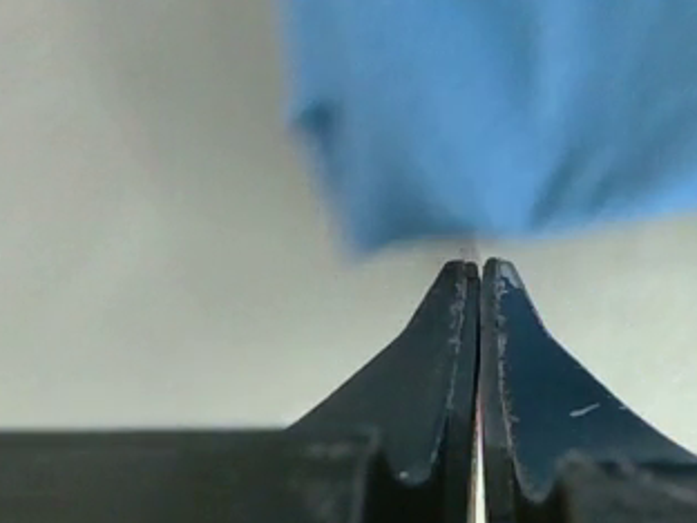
point (369, 68) range from camera:
130 millimetres
point (298, 32) range from camera:
131 millimetres
point (255, 269) range from camera:
157 millimetres
point (459, 36) range from camera:
127 millimetres
point (519, 119) range from camera:
135 millimetres
point (12, 258) range from camera:
153 millimetres
